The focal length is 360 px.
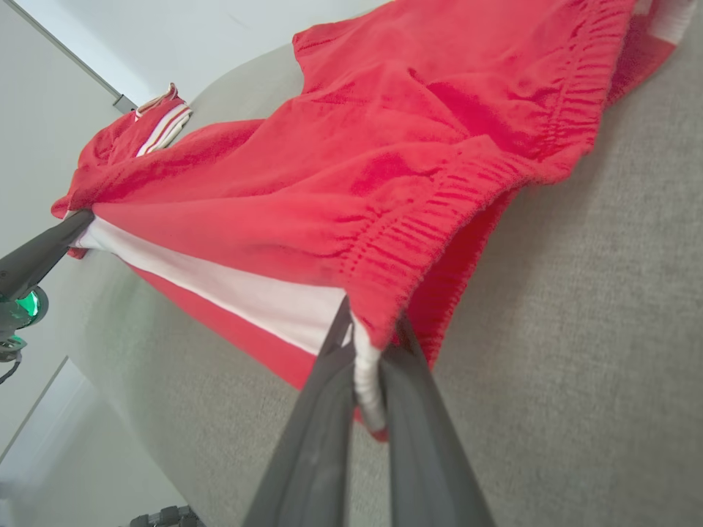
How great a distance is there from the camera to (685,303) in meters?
0.104

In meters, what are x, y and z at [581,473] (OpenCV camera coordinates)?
(0.071, 0.065, 0.099)

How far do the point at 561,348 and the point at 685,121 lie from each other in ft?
0.350

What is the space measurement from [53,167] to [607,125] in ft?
4.268

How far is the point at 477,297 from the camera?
147 millimetres

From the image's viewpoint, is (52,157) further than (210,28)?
Yes

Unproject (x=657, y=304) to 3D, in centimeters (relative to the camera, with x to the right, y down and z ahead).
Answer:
(10.1, 1.3, 10.8)

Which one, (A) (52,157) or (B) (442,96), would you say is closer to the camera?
(B) (442,96)

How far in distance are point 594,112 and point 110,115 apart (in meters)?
1.323

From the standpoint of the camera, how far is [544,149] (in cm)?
15.5

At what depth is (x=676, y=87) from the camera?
0.144 m

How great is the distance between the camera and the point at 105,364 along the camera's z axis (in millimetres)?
345

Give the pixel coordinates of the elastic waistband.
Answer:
(432, 217)

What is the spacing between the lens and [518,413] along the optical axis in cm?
11.7

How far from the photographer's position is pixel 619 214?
5.10 inches

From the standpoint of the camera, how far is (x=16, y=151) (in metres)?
0.989

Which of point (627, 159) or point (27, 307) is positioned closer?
point (627, 159)

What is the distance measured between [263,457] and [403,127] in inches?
7.21
